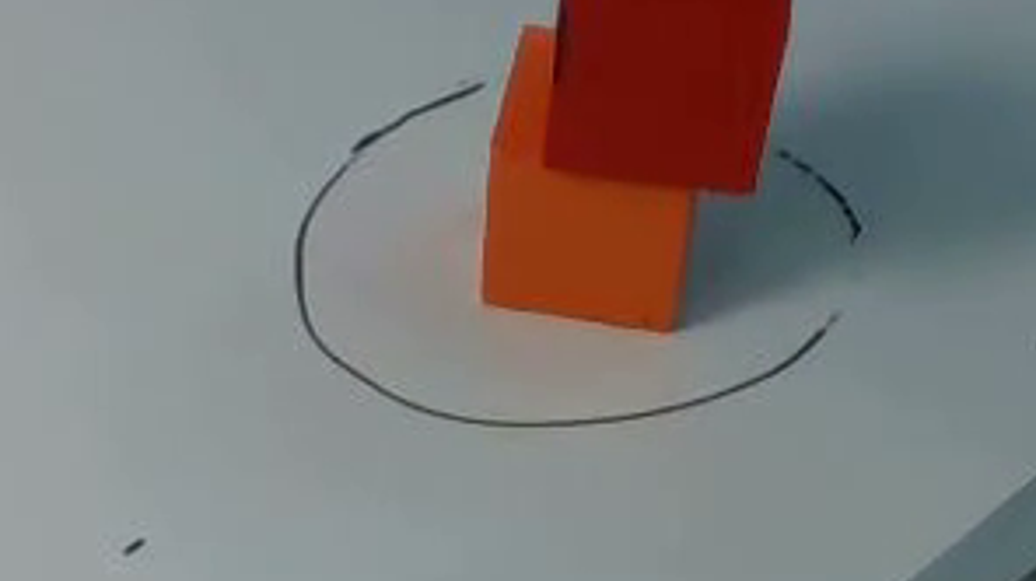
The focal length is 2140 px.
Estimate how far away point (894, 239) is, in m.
0.563
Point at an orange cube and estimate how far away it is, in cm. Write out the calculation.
Pixel: (586, 250)
Opposite edges: (490, 163), (691, 192)
Apparent size = sqrt((691 - 490)^2 + (192 - 163)^2) = 203 px
True size ≈ 4.8 cm
Distance from the camera = focal length * true size / apparent size = 2140 * 4.8 / 203 = 50.6 cm
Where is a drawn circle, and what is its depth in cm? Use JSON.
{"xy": [393, 313], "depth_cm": 53.6}
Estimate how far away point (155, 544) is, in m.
0.488
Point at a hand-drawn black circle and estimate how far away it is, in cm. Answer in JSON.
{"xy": [299, 253], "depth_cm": 55.0}
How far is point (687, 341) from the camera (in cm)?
53.5
